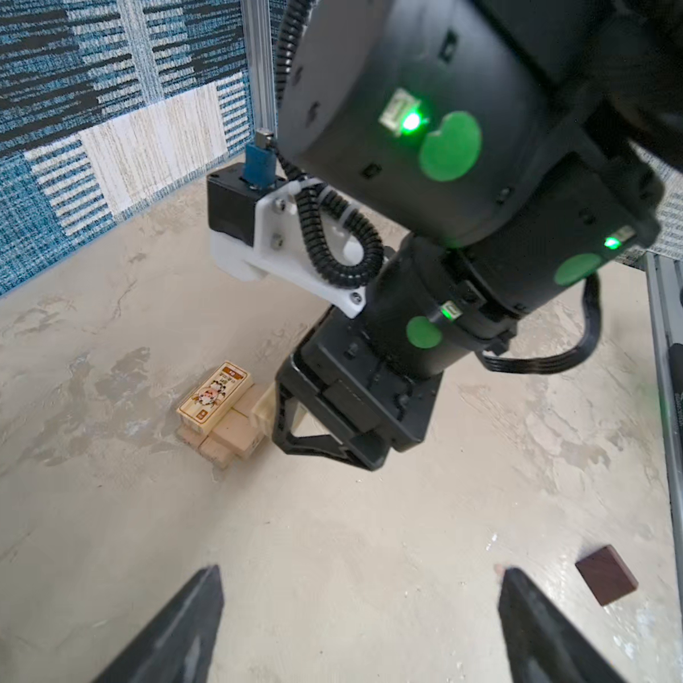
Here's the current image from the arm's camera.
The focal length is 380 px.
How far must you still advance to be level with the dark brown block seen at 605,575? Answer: 11.9 cm
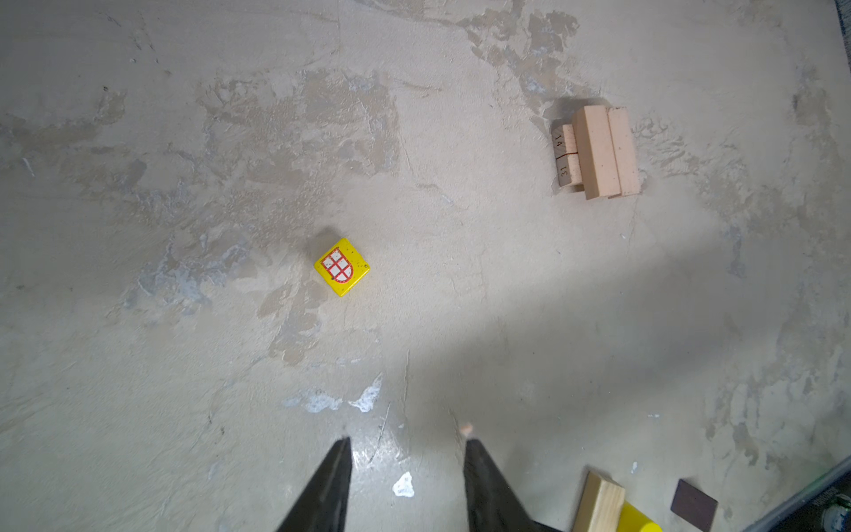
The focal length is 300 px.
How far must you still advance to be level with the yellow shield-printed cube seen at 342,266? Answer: 12.3 cm
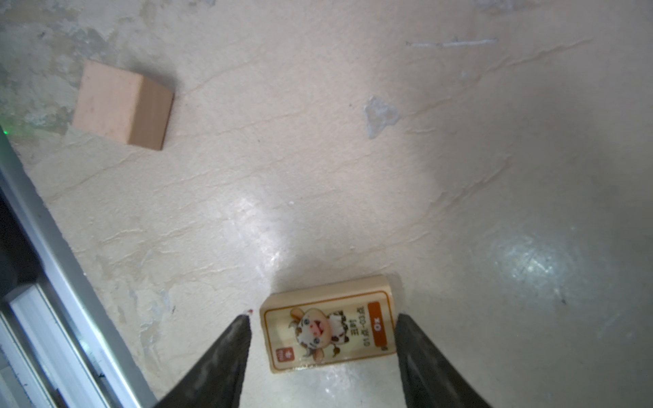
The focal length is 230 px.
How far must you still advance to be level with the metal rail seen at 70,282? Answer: 3.6 cm
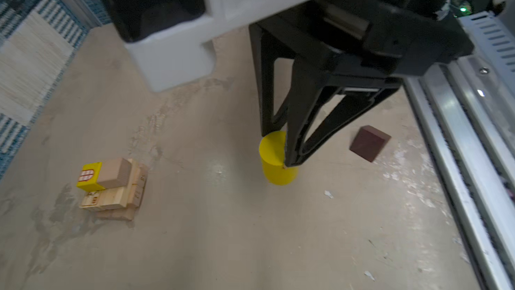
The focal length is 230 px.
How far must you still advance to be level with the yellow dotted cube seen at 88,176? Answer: 19.0 cm
